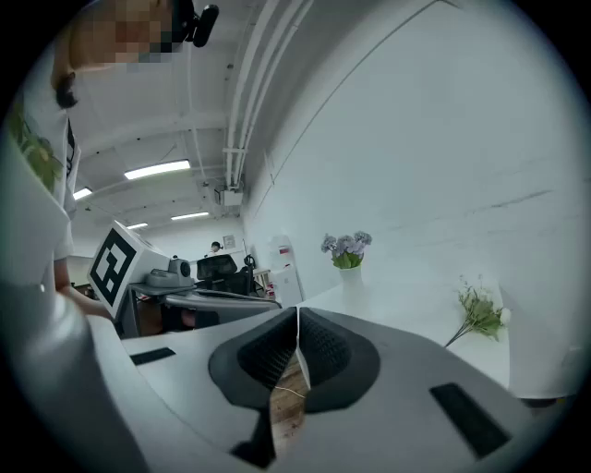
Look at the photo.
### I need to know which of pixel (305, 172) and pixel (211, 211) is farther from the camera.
Pixel (211, 211).

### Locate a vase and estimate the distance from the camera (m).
(351, 272), 0.5m

